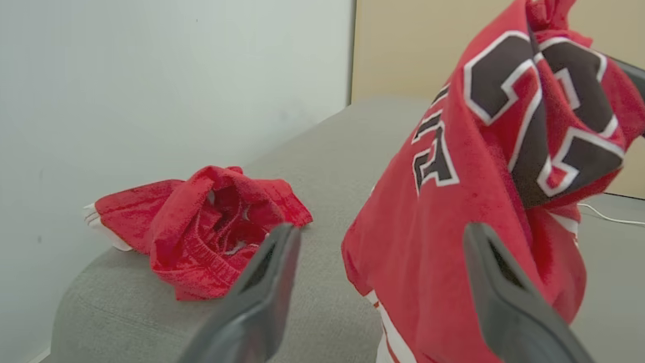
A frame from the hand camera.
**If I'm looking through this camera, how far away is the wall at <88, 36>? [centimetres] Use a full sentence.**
From the viewpoint of this photo, the wall at <88, 36> is 65.9cm away.

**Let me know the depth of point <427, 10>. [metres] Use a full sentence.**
Relative to the camera, point <427, 10> sits at a depth of 1.343m.

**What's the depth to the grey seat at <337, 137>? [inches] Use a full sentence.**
The grey seat at <337, 137> sits 29.6in from the camera.

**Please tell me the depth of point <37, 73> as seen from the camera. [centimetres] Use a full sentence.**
From the lens, point <37, 73> is about 60.2cm away.

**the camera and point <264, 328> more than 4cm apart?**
Yes.

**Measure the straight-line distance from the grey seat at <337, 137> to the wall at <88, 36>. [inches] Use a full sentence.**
The estimated distance from the wall at <88, 36> to the grey seat at <337, 137> is 16.4in.

